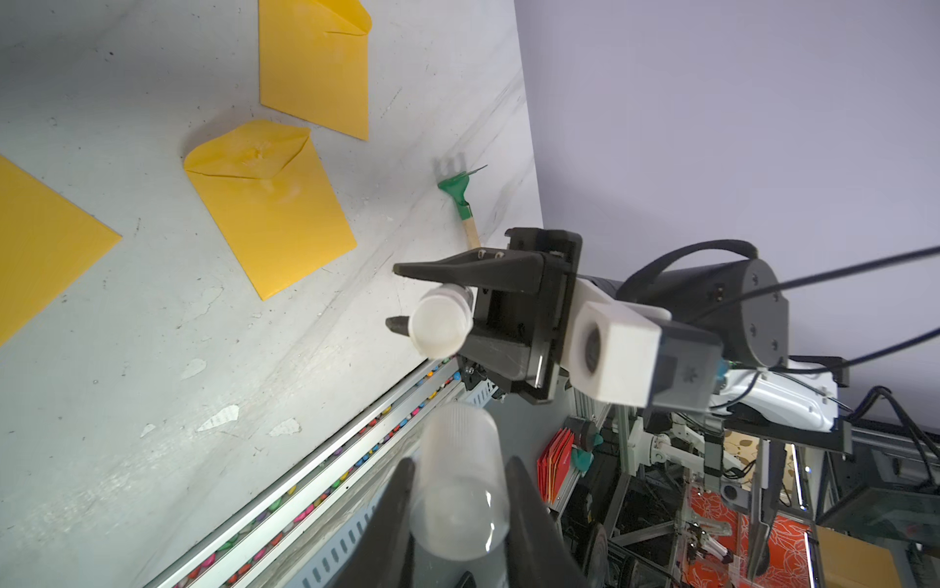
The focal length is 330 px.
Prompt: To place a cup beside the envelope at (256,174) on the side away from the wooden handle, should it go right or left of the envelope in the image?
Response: left

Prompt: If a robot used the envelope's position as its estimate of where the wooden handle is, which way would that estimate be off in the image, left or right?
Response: left

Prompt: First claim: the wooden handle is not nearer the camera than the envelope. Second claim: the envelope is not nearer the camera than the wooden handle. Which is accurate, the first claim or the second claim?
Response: the first claim

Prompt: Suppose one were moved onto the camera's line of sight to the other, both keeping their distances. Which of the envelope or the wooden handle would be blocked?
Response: the wooden handle

